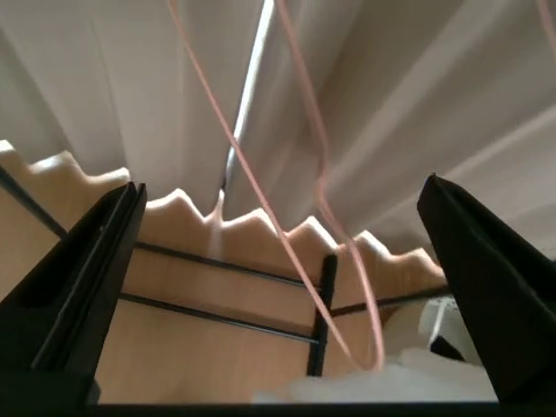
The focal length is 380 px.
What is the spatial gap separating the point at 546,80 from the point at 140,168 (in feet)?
2.965

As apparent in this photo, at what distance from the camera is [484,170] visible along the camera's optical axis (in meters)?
0.862

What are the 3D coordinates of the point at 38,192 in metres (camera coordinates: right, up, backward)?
(-0.794, 0.052, -1.205)

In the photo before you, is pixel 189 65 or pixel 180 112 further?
pixel 180 112

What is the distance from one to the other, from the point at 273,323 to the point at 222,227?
0.363 meters

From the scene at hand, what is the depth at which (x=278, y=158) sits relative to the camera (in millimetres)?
926

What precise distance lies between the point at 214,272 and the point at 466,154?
0.823 metres

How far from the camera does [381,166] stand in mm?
896

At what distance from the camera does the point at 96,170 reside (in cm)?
121.2

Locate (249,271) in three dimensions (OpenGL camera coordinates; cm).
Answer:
(-9.6, -20.9, -126.1)

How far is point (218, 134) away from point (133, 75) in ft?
0.697

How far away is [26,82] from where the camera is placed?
813mm

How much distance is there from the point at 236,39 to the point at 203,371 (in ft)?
3.102

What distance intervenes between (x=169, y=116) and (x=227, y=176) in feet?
0.770

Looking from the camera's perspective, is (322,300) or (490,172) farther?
(322,300)

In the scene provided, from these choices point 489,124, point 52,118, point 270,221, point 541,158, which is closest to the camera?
point 489,124

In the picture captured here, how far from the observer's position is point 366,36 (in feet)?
1.807

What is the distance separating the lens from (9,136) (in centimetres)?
104.5

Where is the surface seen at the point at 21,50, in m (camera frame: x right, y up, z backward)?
(-0.495, 0.306, -0.696)

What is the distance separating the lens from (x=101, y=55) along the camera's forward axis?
643 millimetres

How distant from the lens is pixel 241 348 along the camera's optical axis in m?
1.177

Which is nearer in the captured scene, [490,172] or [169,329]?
[490,172]

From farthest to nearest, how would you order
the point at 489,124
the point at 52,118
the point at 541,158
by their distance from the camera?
the point at 52,118 → the point at 541,158 → the point at 489,124
